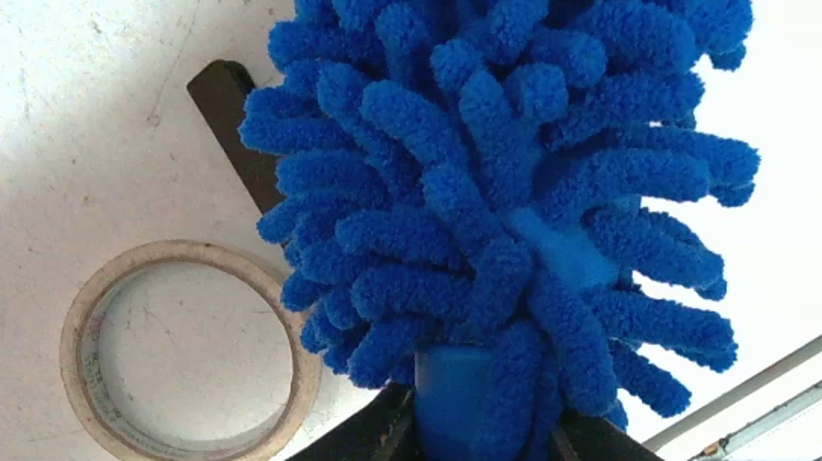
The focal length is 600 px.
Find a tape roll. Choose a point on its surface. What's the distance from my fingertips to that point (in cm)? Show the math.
Where the fingertips would meet: pixel (477, 370), depth ≈ 14.9 cm
Tape roll: pixel (236, 454), depth ≈ 22.5 cm
Ahead = object depth - fingertip depth = 22.5 - 14.9 = 7.6 cm
Right of the fingertips ≈ -9.3 cm
Down from the fingertips ≈ 4.1 cm
Straight-line distance = sqrt(ahead^2 + right^2 + down^2) = sqrt(7.6^2 + (-9.3)^2 + 4.1^2) = 12.7 cm
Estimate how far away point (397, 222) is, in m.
0.106
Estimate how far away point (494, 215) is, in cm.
10.4
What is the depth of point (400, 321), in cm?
11.3
